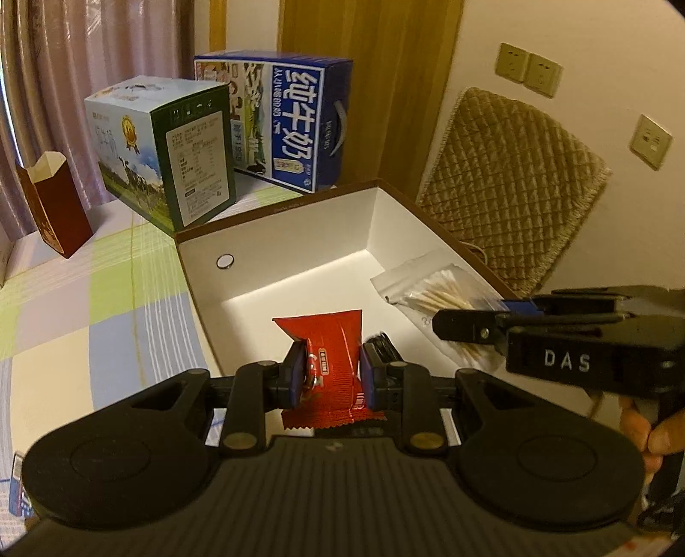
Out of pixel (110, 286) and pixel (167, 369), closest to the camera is pixel (167, 369).
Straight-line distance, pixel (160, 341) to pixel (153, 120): 25.2 cm.
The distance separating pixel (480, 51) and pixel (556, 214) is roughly 44.9 cm.
